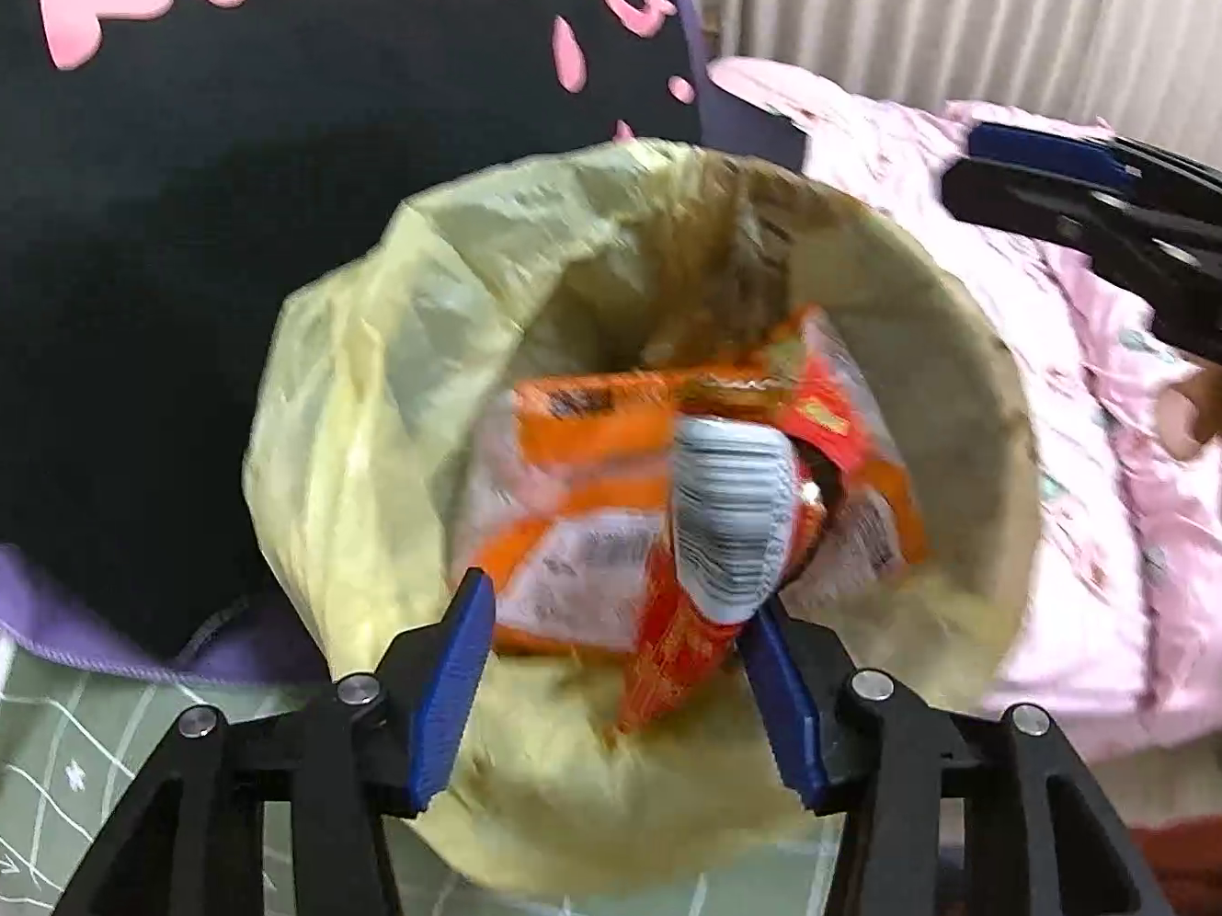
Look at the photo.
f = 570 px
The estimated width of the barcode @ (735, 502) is 2.0 cm.
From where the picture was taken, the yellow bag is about 18.4 cm away.
